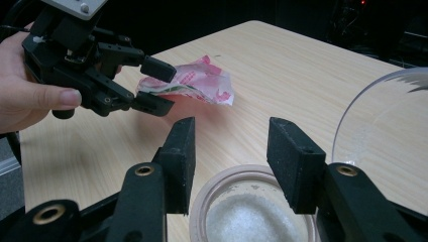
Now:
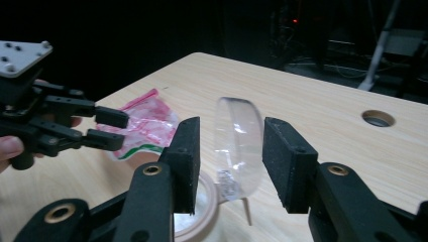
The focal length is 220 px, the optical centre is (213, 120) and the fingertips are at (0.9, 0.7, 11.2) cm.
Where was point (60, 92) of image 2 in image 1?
[110, 37]
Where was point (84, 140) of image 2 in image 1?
[134, 102]
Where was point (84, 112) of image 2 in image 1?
[131, 61]
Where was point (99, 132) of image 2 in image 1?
[150, 96]
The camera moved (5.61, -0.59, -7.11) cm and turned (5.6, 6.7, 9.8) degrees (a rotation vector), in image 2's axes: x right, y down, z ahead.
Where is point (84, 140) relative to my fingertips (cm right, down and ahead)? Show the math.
Match in image 1: (134, 102)
Lens distortion: small, but the point shifts too little to triangulate reliably
Depth ≈ 23.5 cm
Right of the camera = (x - centre x) * depth / focal length = (84 - 213) * 23.5 / 220 = -13.8 cm
Down from the camera = (y - centre y) * depth / focal length = (140 - 120) * 23.5 / 220 = 2.1 cm
Offset = (right, down, depth) - fingertips = (-13.8, 2.1, 23.5) - (0.9, 0.7, 11.2) = (-14.7, 1.4, 12.3) cm
Would closing now pinch that exact spot? no
